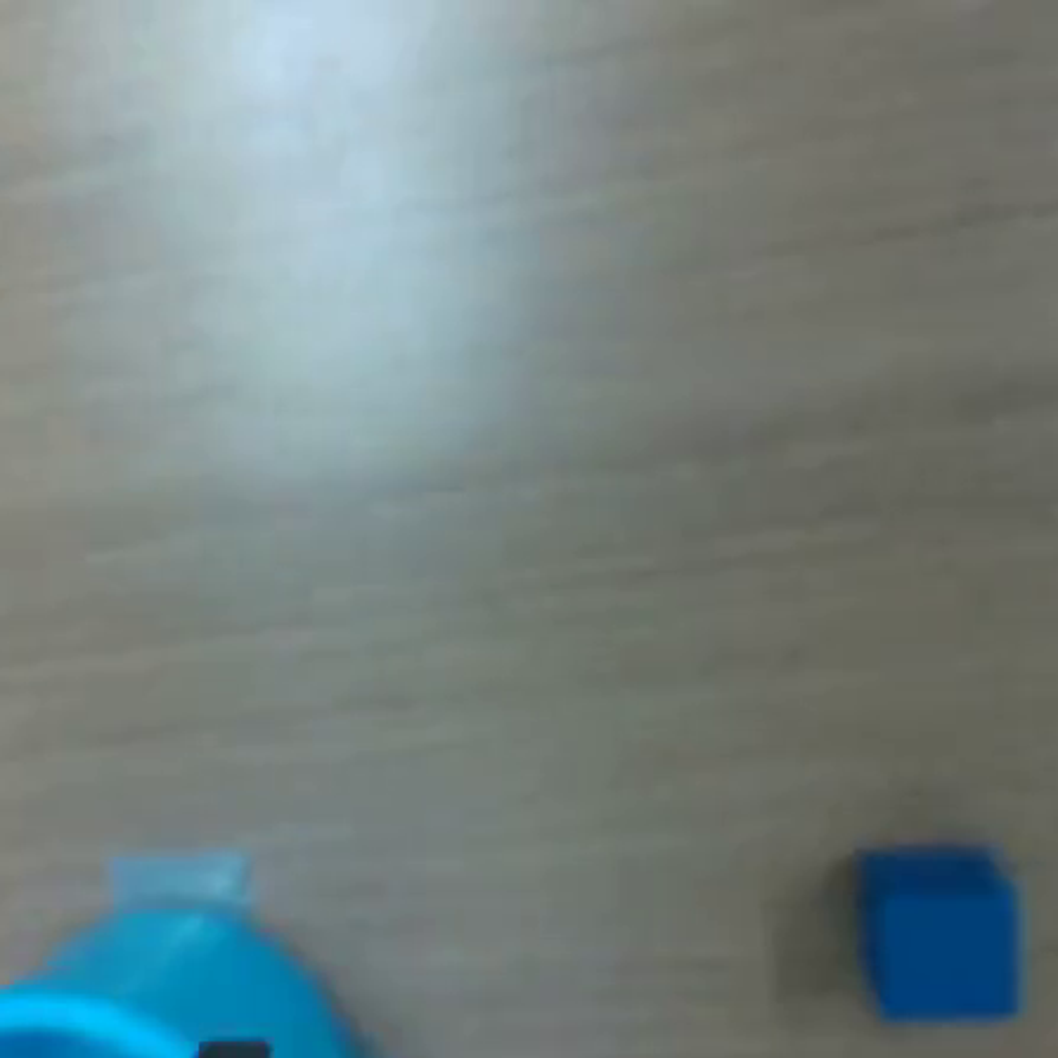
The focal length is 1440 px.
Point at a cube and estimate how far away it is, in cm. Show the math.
Pixel: (938, 905)
Edges: (937, 845), (944, 1020)
Size in the image = sqrt((944 - 937)^2 + (1020 - 845)^2) = 175 px
Real size: about 3.5 cm
Depth = focal length * real size / size in the image = 1440 * 3.5 / 175 = 28.8 cm
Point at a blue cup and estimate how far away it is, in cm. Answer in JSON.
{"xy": [112, 1011], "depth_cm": 25.4}
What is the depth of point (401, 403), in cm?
30.9
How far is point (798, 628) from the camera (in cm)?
29.8
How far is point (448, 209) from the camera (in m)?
0.30
